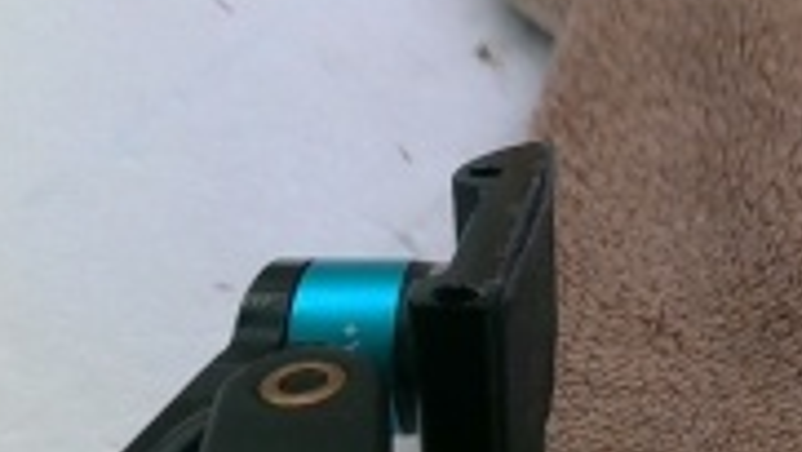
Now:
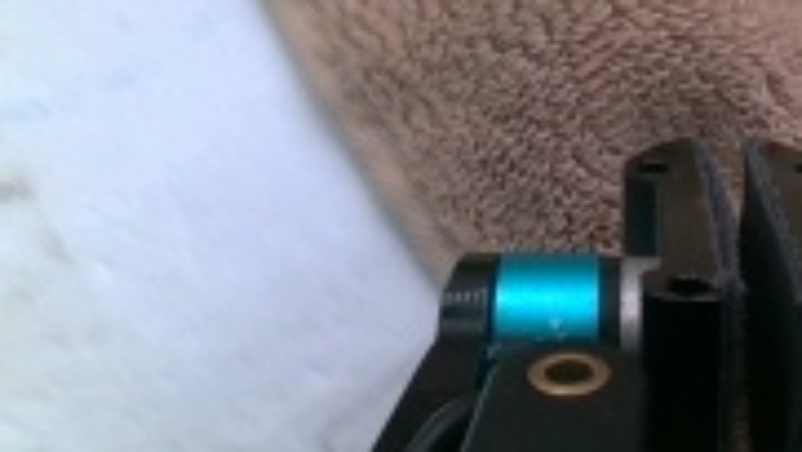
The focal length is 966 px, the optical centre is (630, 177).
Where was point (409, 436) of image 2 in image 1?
[149, 447]
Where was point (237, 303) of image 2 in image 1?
[51, 403]
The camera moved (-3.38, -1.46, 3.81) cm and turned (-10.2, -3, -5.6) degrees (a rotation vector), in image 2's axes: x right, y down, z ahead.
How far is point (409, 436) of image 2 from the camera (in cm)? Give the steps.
In image 1: (149, 447)
Lens distortion: small
Without the rotation = (149, 447) rotated by (10.2, 3, 5.6) degrees = (209, 222)
Disparity in y = 222 - 436 = -214 px
Pixels from centre = 222 - 177 = 45 px
Depth = (focal length · move down - pixels from centre · move ahead) / disparity = (966 · (-1.46) - 45 · 3.81) / (-214) = (-1410.36 - 171.45) / (-214) = -1581.81 / (-214) = 7.4 cm
